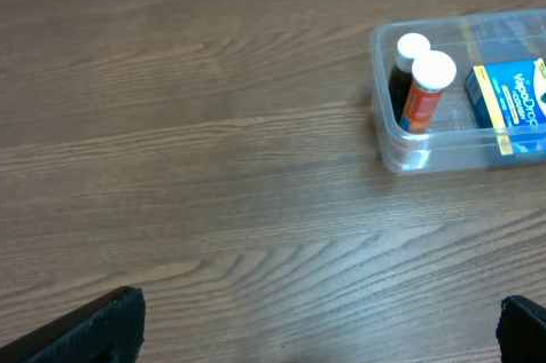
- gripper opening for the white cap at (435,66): 0.034 m
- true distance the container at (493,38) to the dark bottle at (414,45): 0.116 m
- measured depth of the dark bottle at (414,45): 0.332 m
